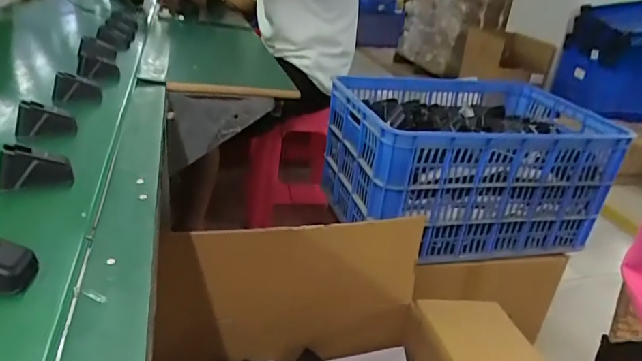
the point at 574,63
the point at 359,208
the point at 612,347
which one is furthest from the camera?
the point at 574,63

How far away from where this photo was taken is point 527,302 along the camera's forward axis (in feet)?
3.406

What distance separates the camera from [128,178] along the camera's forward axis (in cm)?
52.5

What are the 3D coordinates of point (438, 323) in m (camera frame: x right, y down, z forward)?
(0.218, 0.265, 0.885)

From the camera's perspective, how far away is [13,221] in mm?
979

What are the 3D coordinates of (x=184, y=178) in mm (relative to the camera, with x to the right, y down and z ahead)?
(-399, -7, 1408)

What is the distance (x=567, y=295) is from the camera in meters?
1.538

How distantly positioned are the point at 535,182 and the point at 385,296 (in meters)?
0.396

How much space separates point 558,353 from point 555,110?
808mm

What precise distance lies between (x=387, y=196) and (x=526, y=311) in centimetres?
43.9

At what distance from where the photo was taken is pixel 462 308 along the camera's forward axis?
3.013 feet

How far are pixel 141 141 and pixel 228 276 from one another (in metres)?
0.272

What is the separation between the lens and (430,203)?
0.943 m

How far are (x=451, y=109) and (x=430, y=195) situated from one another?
0.327 metres

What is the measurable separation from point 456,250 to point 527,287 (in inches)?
7.11

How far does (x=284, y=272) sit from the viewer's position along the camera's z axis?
808 mm

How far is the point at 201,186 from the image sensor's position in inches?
57.21

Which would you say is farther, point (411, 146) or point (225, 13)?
point (225, 13)

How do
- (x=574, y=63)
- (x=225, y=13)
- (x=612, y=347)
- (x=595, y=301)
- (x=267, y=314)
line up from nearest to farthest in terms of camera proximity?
(x=612, y=347), (x=267, y=314), (x=595, y=301), (x=225, y=13), (x=574, y=63)

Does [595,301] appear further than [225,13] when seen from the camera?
No

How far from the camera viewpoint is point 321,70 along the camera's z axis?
5.267ft

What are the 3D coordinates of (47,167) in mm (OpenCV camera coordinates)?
(-282, -13, 498)

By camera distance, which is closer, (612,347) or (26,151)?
(612,347)
